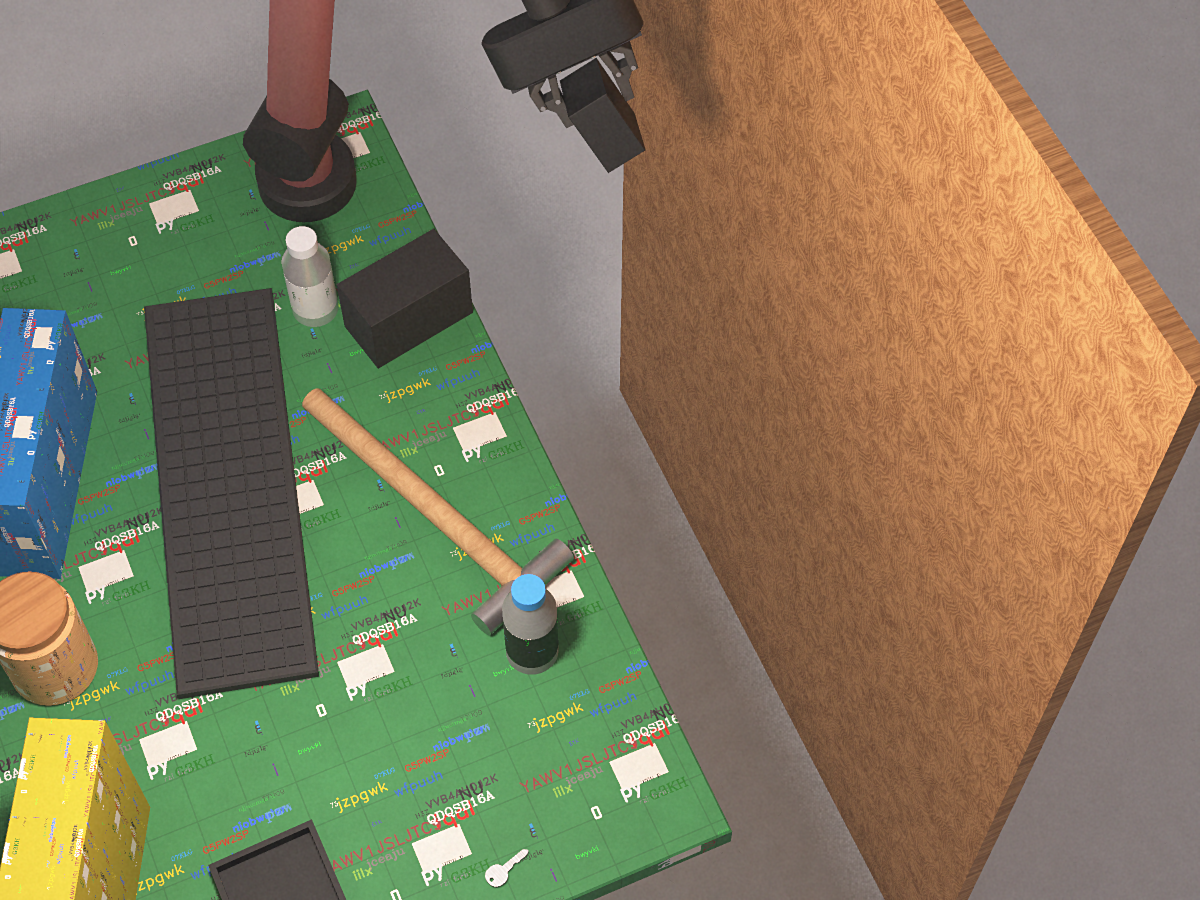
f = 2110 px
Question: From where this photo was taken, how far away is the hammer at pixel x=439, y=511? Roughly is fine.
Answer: Roughly 201 cm.

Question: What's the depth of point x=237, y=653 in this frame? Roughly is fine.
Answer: Roughly 195 cm.

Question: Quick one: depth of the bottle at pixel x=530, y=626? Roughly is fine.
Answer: Roughly 187 cm.

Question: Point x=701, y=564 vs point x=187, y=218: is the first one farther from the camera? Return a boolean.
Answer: True

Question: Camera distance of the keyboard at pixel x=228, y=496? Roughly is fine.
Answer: Roughly 203 cm.

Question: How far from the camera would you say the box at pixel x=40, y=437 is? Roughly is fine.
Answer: Roughly 192 cm.

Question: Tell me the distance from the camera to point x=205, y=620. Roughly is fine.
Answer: Roughly 196 cm.

